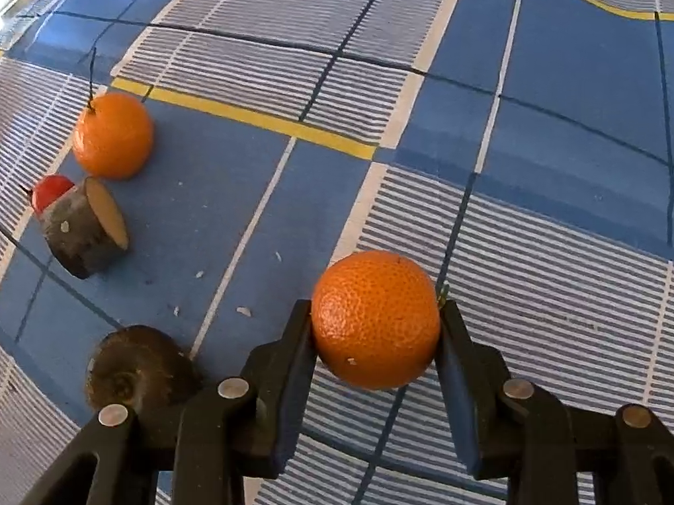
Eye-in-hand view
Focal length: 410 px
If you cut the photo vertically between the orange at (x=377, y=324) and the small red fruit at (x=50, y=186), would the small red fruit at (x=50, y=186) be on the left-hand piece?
yes
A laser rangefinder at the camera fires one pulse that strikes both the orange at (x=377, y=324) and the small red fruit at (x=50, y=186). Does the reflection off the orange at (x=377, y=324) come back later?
no
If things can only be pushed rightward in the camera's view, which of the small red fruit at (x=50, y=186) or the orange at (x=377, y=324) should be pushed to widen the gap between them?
the orange
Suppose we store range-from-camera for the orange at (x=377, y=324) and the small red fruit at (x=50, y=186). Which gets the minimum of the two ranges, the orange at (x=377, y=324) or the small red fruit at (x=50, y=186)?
the orange
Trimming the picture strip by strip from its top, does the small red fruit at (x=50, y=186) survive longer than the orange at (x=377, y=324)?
no
